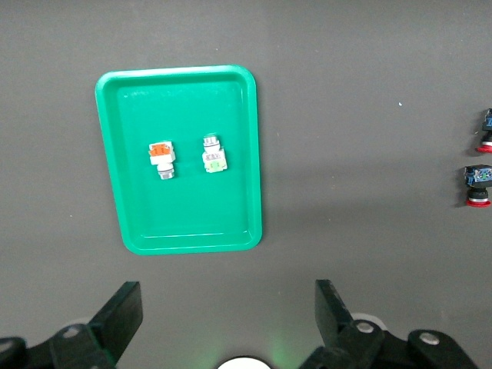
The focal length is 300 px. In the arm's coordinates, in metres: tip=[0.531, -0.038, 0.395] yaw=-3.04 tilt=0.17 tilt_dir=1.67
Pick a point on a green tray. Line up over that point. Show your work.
Green tray: pixel (198, 211)
Spot straight below the gripper: (242, 166)
Offset right in the image ≈ -0.086 m
Offset up in the image ≈ -0.086 m
Image right, in the arm's axes = (cos(yaw), sin(yaw)) = (cos(-3.04), sin(-3.04)) = (-0.995, -0.101)
Image up, in the arm's axes = (-sin(yaw), cos(yaw)) = (0.101, -0.995)
Move = offset right * image right + offset up * image up = -0.086 * (-0.995, -0.101) + (-0.086) * (0.101, -0.995) = (0.077, 0.094) m
Target = tip + move = (0.531, -0.038) + (0.077, 0.094) = (0.608, 0.056) m
Length of the move = sqrt(0.077^2 + 0.094^2) = 0.122 m
Lined up before the move (within 0.02 m)? 0.122 >= 0.02, so no
